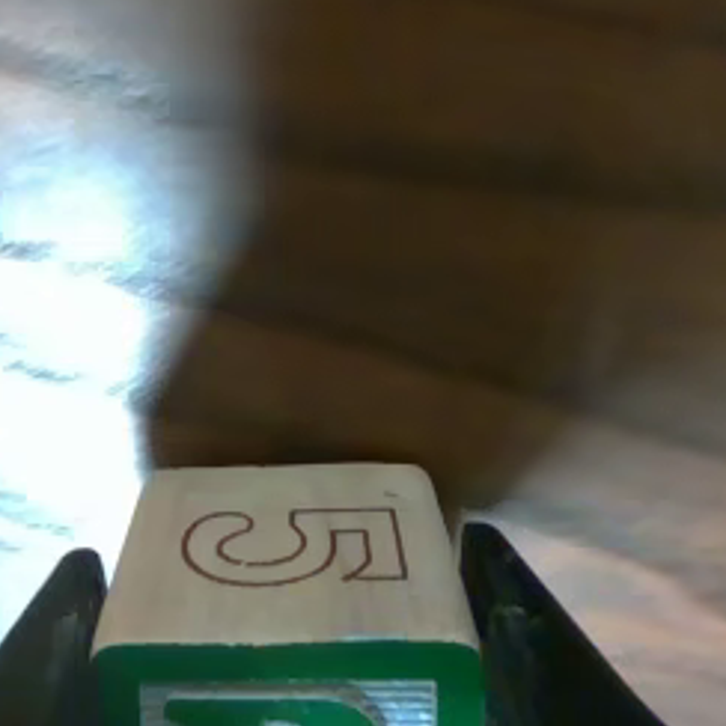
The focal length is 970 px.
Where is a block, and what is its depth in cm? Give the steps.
Pixel: (287, 665)
Edge pixels: (96, 636), (474, 636)
Span in the image = 474 − 96 = 378 px
Actual span ≈ 2.9 cm
Distance = focal length × actual span / span in the image = 970 × 2.9 / 378 = 7.4 cm
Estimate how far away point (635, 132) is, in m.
0.086
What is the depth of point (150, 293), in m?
0.097
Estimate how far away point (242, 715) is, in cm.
7.5
